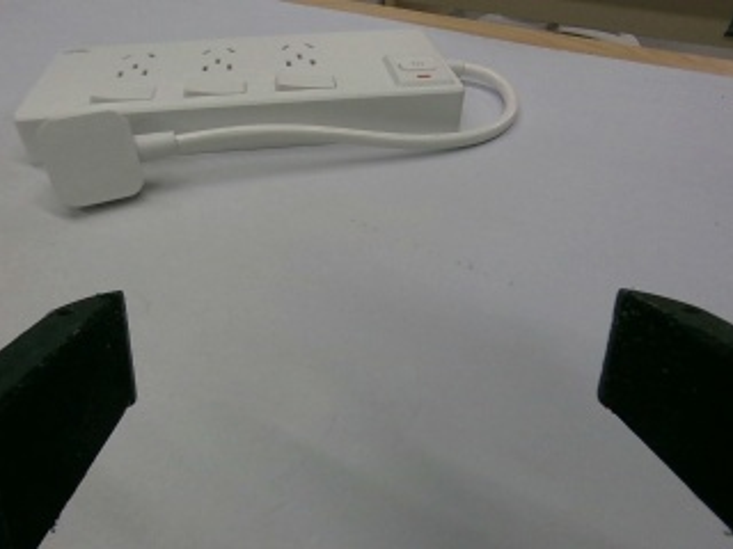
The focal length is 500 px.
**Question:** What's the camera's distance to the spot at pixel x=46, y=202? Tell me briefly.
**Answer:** Maybe 0.204 m.

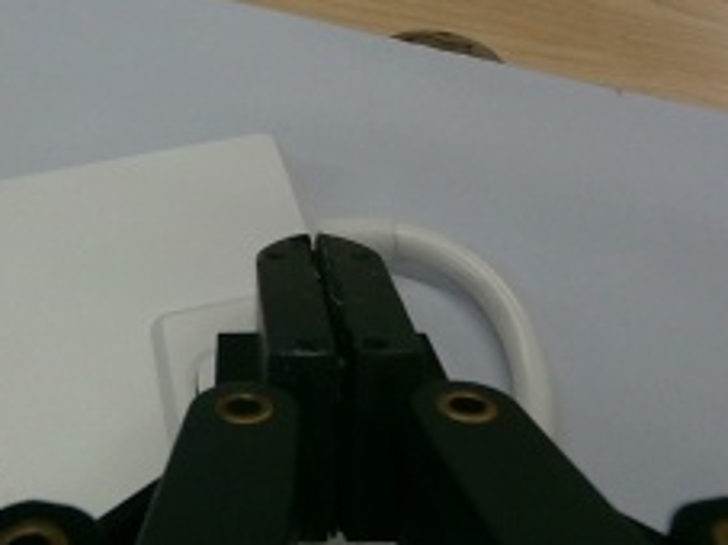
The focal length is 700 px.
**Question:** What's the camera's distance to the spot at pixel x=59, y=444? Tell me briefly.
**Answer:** Maybe 0.104 m.

